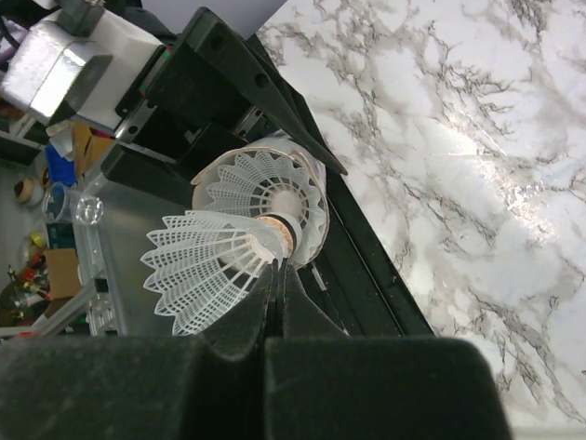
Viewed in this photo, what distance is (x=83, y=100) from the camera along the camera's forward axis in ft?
0.64

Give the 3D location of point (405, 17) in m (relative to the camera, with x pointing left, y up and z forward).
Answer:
(-0.161, 0.292, 0.521)

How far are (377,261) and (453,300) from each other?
0.10m

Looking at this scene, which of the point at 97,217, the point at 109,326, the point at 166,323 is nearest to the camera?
the point at 166,323

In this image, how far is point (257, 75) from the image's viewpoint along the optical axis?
21.6 cm

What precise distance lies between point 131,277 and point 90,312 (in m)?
0.14

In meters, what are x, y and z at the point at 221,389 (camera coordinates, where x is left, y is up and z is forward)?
(0.010, -0.023, 0.049)

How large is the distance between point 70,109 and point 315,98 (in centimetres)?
44.2

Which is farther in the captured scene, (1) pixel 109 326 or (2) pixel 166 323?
(1) pixel 109 326

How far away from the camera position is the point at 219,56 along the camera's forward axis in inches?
7.86

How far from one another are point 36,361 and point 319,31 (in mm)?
657

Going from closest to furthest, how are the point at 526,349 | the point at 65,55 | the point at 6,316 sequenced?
1. the point at 65,55
2. the point at 526,349
3. the point at 6,316

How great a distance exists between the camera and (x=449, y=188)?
0.44 meters

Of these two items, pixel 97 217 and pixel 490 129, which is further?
pixel 97 217

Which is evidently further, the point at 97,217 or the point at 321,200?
the point at 97,217

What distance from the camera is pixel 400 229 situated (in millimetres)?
467

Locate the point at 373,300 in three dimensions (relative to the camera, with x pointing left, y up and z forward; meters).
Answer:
(-0.103, -0.104, 0.468)

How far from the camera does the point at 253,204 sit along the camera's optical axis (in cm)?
19.2

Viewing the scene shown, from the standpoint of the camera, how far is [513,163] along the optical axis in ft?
1.35

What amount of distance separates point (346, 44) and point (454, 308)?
1.369ft

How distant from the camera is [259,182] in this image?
0.19 meters

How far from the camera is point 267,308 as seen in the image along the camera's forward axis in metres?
0.10

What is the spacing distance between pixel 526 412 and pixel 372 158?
33.8 cm
